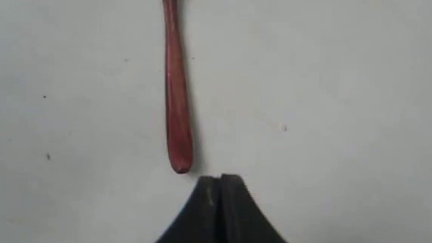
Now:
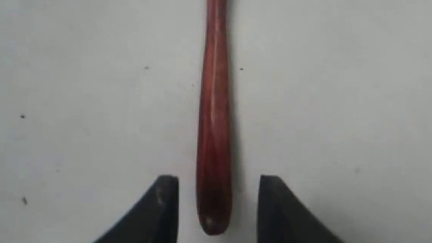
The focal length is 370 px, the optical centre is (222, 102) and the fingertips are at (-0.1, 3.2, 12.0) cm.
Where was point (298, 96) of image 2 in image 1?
[237, 76]
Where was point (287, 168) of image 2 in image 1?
[234, 129]
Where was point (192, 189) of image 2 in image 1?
[164, 142]
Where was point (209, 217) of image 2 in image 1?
[177, 161]
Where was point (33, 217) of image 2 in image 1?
[54, 169]
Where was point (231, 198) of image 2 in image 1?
[191, 147]
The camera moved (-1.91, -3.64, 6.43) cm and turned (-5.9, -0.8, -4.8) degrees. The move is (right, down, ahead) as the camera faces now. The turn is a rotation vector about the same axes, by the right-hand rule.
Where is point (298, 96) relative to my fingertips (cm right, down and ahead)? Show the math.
Match in image 1: (237, 76)
Lens distortion: small
Without the rotation = (237, 76) rotated by (5.9, 0.8, 4.8) degrees = (246, 39)
Parallax in y = 39 - 96 = -57 px
Pixels from centre = 39 - 102 = -63 px
Depth = (focal length × move down - pixels from centre × move ahead) / parallax = (370 × (-3.64) - (-63) × 6.43) / (-57) = (-1346.8 - (-405.09)) / (-57) = -941.71 / (-57) = 16.5 cm
Right of the camera = (x - centre x) × depth / focal length = (298 - 222) × 16.5 / 370 = 3.4 cm
Down from the camera = (y - centre y) × depth / focal length = (96 - 102) × 16.5 / 370 = -0.3 cm
Offset = (right, down, depth) - fingertips = (3.4, -0.3, 16.5) - (-0.1, 3.2, 12.0) = (3.5, -3.5, 4.5) cm
Between the fingers? no
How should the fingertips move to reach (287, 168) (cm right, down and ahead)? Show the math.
Match in image 1: (234, 129)
Lens distortion: small
Without the rotation = (234, 129) rotated by (5.9, 0.8, 4.8) degrees = (238, 92)
Parallax in y = 92 - 168 = -76 px
Pixels from centre = 92 - 102 = -10 px
Depth = (focal length × move down - pixels from centre × move ahead) / parallax = (370 × (-3.64) - (-10) × 6.43) / (-76) = (-1346.8 - (-64.3)) / (-76) = -1282.5 / (-76) = 16.9 cm
Right of the camera = (x - centre x) × depth / focal length = (287 - 222) × 16.9 / 370 = 3.0 cm
Down from the camera = (y - centre y) × depth / focal length = (168 - 102) × 16.9 / 370 = 3.0 cm
Offset = (right, down, depth) - fingertips = (3.0, 3.0, 16.9) - (-0.1, 3.2, 12.0) = (3.1, -0.2, 4.9) cm
Between the fingers? no
